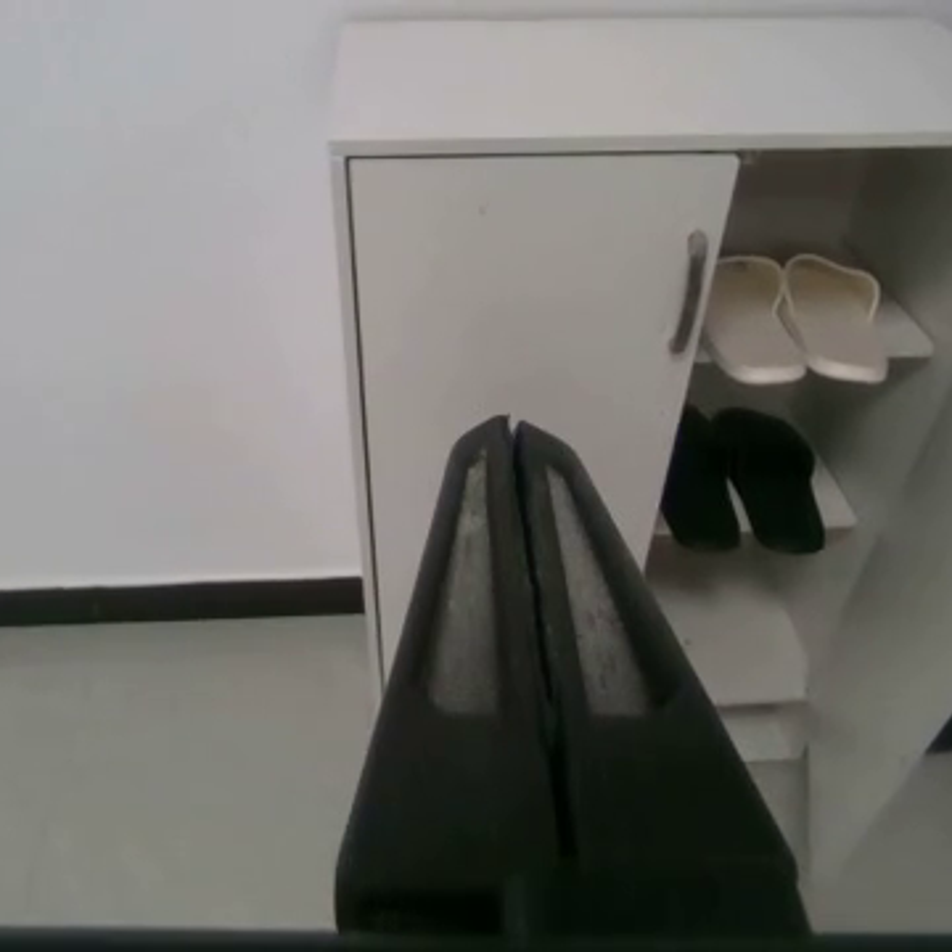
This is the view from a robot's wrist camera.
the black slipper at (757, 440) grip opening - 78 millimetres
